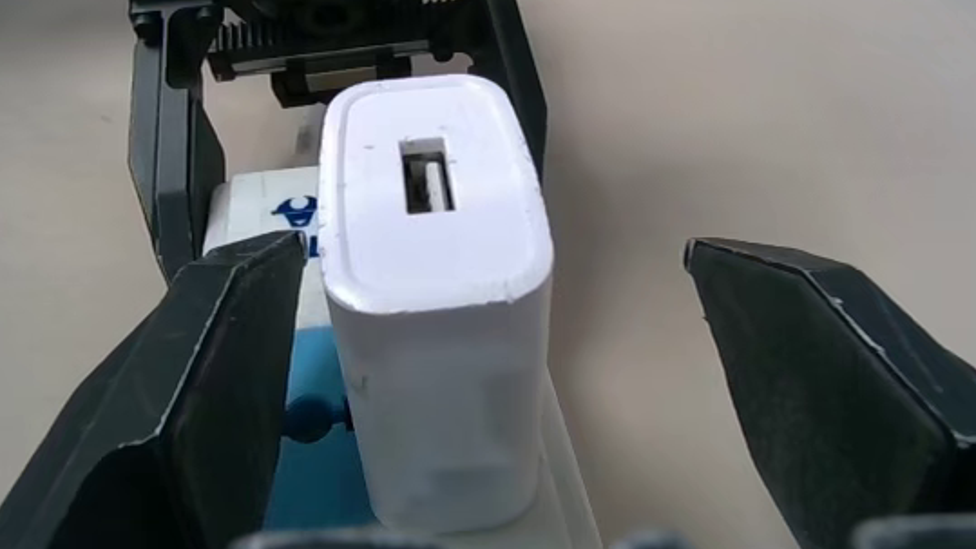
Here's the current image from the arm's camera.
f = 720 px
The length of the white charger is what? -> That's around 66 mm.
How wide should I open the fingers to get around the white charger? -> 25 mm
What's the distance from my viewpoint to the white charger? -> 87 mm.
